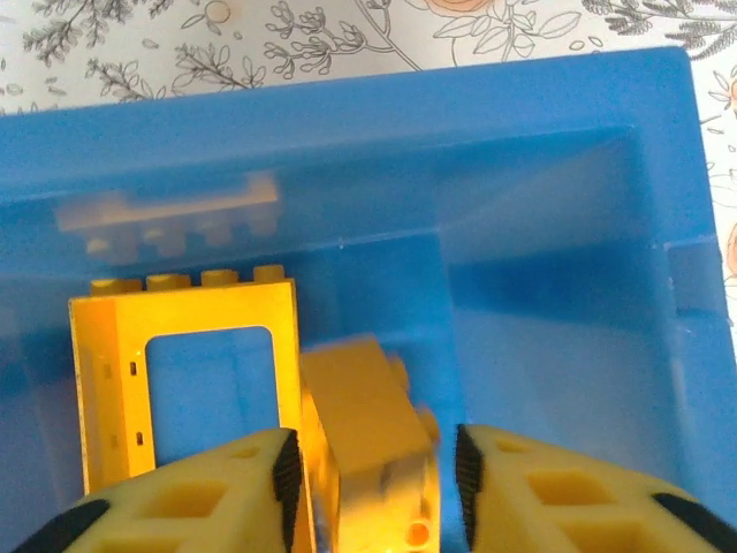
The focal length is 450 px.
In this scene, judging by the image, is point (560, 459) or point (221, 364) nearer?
point (560, 459)

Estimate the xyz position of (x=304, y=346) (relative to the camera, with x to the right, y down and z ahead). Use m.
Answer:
(-0.025, 0.026, 0.167)

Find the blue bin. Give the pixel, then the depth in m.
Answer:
[552, 265], 0.098 m

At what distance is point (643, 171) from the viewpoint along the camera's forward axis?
0.223 feet

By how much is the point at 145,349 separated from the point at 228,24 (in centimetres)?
12.5

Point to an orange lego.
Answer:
(363, 415)

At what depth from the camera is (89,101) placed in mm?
164

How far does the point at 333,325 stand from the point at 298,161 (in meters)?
0.107

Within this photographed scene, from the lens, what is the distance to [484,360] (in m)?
0.150

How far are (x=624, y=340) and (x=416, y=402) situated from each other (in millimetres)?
104

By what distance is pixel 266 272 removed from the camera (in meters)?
0.139

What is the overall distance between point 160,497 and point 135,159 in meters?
0.049

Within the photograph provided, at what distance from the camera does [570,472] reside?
70mm

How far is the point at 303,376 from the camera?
0.459ft

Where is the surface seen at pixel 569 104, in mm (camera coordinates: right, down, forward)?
(30, -26, 68)

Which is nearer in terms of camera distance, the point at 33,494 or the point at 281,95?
the point at 281,95

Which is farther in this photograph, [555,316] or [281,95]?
[555,316]

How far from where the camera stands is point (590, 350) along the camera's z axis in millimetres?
90

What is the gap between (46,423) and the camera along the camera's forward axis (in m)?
0.119
